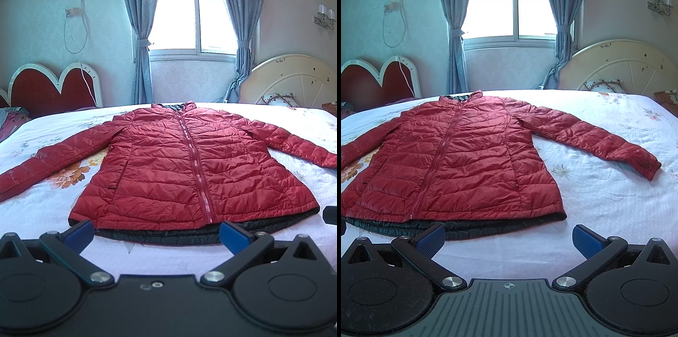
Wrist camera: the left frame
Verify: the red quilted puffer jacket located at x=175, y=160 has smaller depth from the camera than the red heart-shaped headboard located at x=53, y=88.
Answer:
yes
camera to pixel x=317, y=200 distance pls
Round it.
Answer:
Pixel x=317, y=200 sits about 36 centimetres away.
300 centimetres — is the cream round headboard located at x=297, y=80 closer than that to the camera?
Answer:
yes
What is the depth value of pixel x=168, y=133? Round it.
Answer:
59 centimetres.
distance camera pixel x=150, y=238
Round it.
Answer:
Somewhere near 30 centimetres.
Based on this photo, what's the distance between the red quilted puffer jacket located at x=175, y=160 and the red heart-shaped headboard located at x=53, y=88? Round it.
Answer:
I'd say 173 centimetres.
